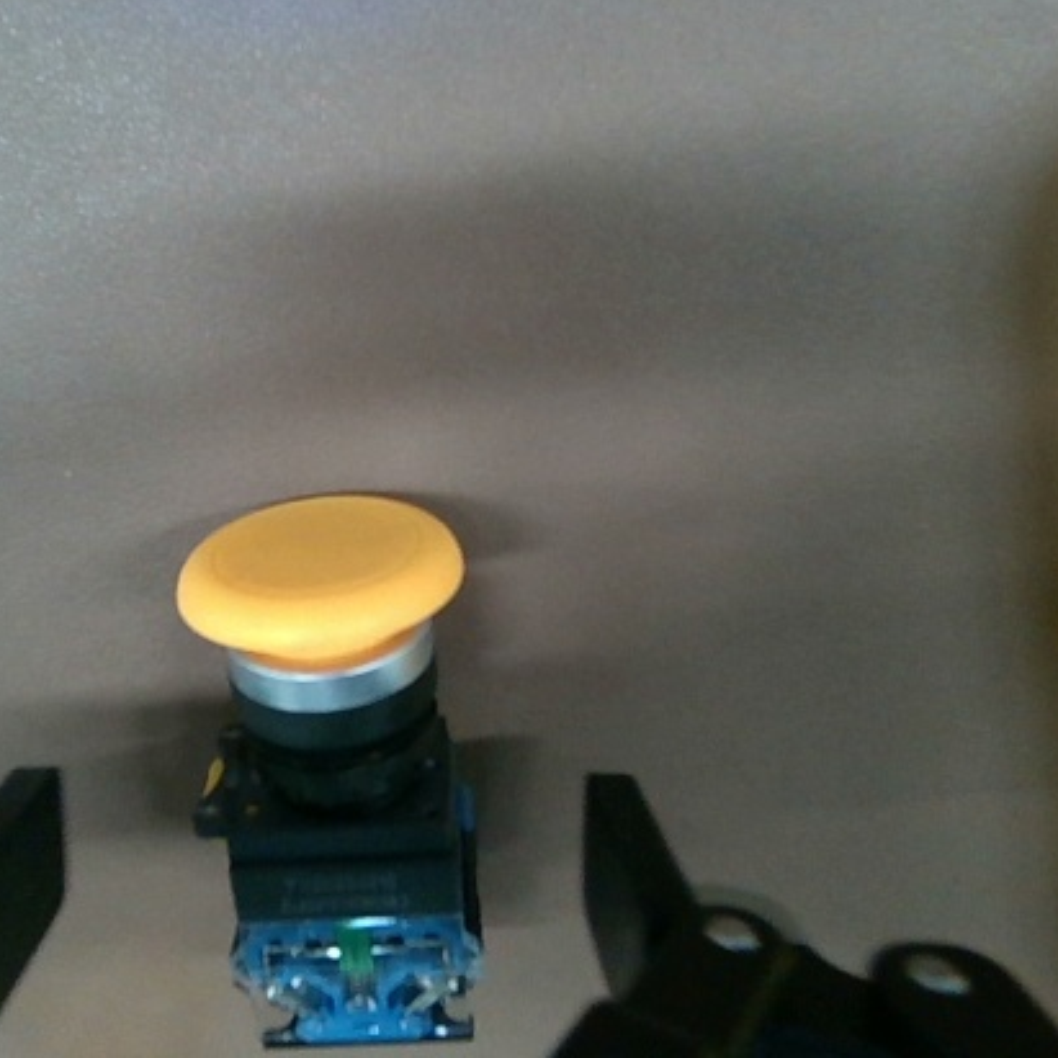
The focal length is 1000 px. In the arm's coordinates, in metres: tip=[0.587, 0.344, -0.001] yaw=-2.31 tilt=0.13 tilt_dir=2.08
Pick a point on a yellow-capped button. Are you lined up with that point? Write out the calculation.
Yellow-capped button: at (325, 788)
Spot straight below the gripper: (334, 806)
Offset right in the picture ≈ 0.002 m
Offset up in the picture ≈ 0.019 m
Picture right, in the arm's axes = (cos(yaw), sin(yaw)) = (cos(-2.31), sin(-2.31)) = (-0.674, -0.739)
Picture up, in the arm's axes = (-sin(yaw), cos(yaw)) = (0.739, -0.674)
Move = offset right * picture right + offset up * picture up = 0.002 * (-0.674, -0.739) + 0.019 * (0.739, -0.674) = (0.013, -0.014) m
New position = tip + move = (0.587, 0.344) + (0.013, -0.014) = (0.600, 0.330) m
Distance to move = sqrt(0.013^2 + (-0.014)^2) = 0.019 m
Lined up (within 0.02 m)? 0.019 < 0.02, so yes
